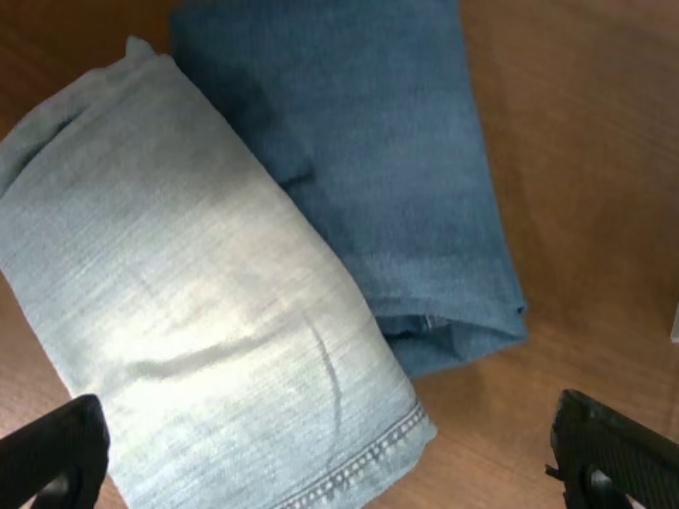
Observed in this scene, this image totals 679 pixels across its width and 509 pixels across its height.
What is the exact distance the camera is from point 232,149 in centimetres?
22.6

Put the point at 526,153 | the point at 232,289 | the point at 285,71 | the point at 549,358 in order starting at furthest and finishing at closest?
the point at 526,153 > the point at 549,358 > the point at 285,71 > the point at 232,289

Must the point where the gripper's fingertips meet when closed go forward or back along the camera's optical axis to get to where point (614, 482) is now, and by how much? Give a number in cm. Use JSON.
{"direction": "back", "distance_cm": 1.7}

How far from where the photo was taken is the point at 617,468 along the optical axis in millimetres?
75

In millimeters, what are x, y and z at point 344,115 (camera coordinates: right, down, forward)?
(3, -80, 264)

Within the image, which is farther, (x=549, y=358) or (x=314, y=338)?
(x=549, y=358)

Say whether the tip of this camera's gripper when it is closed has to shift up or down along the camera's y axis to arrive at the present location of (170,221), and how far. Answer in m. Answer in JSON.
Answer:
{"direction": "up", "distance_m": 0.050}

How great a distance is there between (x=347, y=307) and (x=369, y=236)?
4.6 centimetres

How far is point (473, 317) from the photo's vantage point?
0.841ft

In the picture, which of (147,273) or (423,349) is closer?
(147,273)

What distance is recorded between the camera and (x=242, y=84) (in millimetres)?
271

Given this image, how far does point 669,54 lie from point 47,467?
1.446ft

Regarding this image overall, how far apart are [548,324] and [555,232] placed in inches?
2.46

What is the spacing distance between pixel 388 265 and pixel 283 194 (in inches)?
2.63

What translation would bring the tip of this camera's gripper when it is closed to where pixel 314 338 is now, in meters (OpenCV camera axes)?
(-0.009, 0.006, 0.122)

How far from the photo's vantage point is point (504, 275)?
25.4 cm

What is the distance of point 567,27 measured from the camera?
0.346 m

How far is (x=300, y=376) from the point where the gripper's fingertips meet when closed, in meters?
0.125

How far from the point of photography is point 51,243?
220 mm

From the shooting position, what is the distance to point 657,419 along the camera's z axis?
0.287m

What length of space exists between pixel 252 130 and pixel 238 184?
0.060 meters

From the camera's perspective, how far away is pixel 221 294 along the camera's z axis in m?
0.215

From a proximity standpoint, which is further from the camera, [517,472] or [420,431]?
[517,472]

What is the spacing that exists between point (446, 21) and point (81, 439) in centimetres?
29.0

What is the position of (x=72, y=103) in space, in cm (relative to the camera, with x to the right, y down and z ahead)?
(-12.8, -7.2, 21.7)

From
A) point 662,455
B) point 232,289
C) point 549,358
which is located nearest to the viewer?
point 662,455

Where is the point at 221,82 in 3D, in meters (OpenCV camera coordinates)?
(-0.070, -0.102, 0.271)
